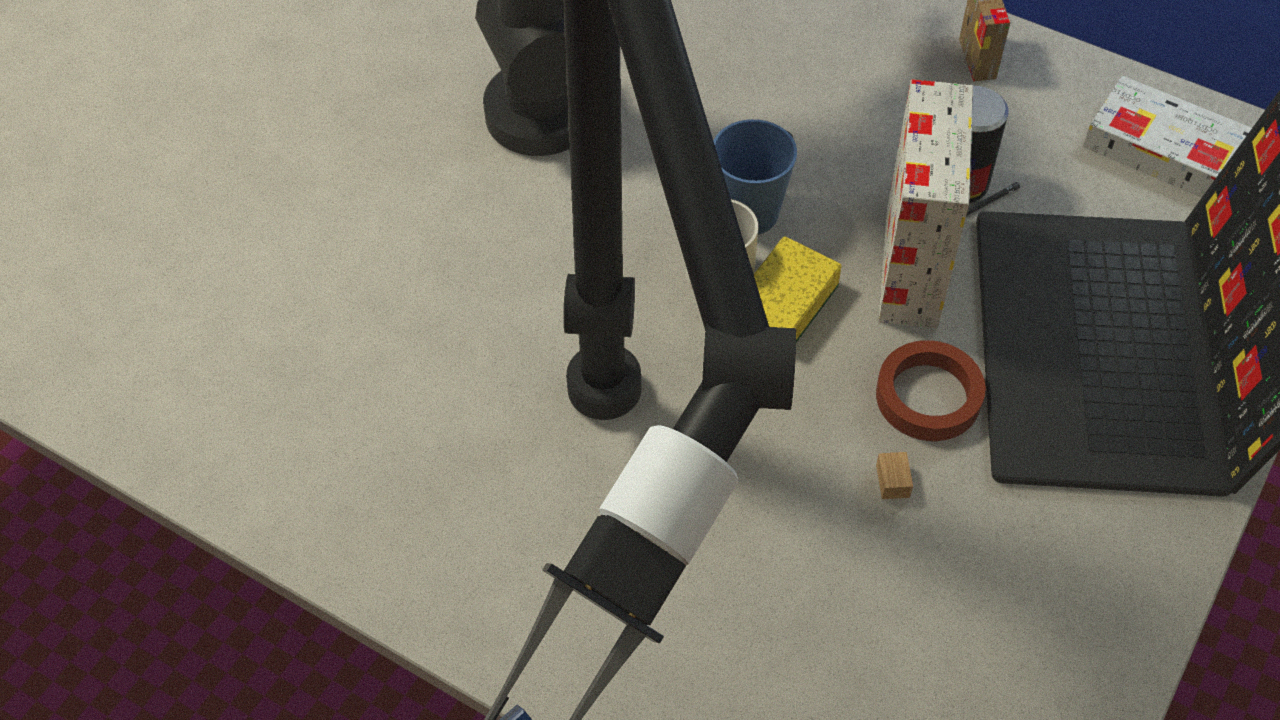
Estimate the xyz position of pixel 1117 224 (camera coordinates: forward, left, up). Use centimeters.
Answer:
(164.3, -51.2, 14.5)

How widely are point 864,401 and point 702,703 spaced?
1.180ft

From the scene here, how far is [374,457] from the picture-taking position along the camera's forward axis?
59.18 inches

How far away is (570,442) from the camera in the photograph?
4.955 ft

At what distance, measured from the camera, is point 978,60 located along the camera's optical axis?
175.5 cm

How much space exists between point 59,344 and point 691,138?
846 mm

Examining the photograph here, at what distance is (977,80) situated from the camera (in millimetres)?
1782

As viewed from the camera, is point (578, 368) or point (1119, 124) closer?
point (578, 368)

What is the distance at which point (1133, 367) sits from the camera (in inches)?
60.49

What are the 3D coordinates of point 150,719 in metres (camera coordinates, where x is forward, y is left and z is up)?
(2.221, 0.710, -0.521)

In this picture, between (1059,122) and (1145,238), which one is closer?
(1145,238)

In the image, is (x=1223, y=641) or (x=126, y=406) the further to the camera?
(x=1223, y=641)

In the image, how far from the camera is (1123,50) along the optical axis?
1.958 m

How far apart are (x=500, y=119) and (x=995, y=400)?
2.051 feet

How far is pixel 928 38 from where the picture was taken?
1824mm

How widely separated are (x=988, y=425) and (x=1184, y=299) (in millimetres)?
264

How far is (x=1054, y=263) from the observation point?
1614 mm
